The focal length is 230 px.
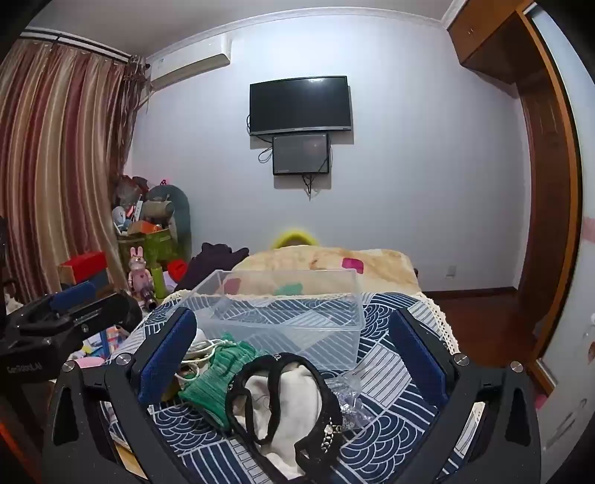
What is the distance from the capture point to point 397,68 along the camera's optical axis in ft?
4.033

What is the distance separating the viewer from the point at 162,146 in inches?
67.73

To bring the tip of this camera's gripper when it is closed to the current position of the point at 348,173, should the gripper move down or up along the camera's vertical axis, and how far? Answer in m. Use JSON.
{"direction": "up", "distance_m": 0.556}

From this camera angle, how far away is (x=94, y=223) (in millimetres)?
1315

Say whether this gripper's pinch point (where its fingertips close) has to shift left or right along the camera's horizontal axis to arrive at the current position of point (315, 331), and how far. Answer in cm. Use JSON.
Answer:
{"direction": "right", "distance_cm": 2.4}

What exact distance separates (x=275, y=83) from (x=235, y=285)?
62.67 inches

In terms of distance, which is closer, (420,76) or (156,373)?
(156,373)

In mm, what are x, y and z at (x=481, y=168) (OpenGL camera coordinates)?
(1515, 631, -1286)

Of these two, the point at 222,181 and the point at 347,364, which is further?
the point at 222,181

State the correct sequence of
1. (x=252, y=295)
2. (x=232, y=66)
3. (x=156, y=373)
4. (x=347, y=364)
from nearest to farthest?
(x=156, y=373) → (x=347, y=364) → (x=252, y=295) → (x=232, y=66)

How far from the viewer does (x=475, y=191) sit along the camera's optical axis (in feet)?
4.413

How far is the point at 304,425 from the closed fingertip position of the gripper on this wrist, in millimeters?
111

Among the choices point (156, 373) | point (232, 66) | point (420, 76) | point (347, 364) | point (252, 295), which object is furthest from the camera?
point (232, 66)

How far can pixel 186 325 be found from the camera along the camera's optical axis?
0.325ft

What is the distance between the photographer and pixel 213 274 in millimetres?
400

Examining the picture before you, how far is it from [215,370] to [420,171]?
1.723 metres

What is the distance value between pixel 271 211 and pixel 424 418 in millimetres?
1636

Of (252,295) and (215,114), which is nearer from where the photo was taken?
(252,295)

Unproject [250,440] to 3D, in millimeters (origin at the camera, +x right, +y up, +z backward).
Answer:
(-36, -170, -148)

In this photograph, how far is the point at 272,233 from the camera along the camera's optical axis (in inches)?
68.86

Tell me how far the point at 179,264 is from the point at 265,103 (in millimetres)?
1249

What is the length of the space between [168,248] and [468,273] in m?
2.474

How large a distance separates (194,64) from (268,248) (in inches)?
68.98

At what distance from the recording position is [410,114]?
1.319 meters

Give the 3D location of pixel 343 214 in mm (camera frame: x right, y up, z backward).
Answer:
(377, 233, -1612)

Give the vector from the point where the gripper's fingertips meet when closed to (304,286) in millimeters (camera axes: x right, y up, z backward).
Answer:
(21, -33, -270)

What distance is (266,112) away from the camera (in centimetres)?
145.7
